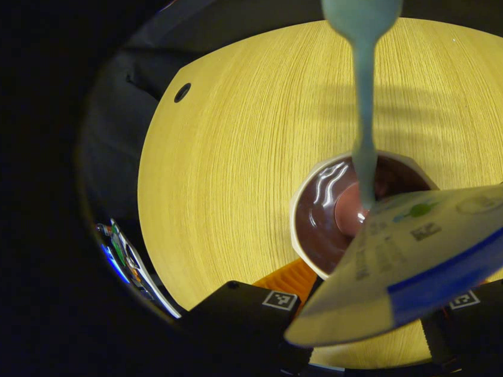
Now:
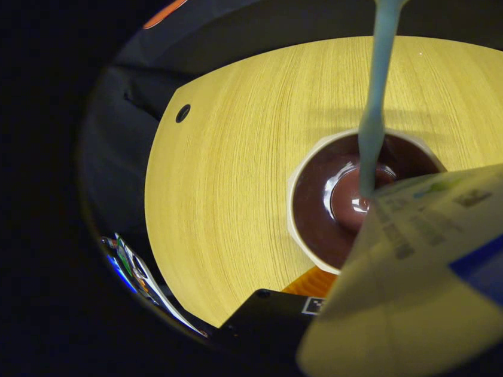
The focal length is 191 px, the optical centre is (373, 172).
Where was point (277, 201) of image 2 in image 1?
[279, 198]
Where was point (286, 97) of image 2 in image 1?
[299, 74]
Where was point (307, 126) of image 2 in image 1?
[322, 105]
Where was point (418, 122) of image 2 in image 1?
[456, 112]
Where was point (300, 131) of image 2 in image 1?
[313, 113]
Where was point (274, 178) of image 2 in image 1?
[276, 169]
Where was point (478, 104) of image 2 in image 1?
out of view
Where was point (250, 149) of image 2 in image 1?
[251, 132]
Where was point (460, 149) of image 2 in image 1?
[500, 148]
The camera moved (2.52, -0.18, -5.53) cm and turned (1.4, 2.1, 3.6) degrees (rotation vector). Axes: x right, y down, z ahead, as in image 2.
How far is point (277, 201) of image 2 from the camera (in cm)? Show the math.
Same point in image 1: (279, 198)
Lens distortion: too large to triangulate
Depth by eye ≈ 26.2 cm
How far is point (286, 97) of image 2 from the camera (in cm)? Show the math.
Same point in image 1: (299, 74)
Lens distortion: too large to triangulate
Depth by eye ≈ 28.9 cm
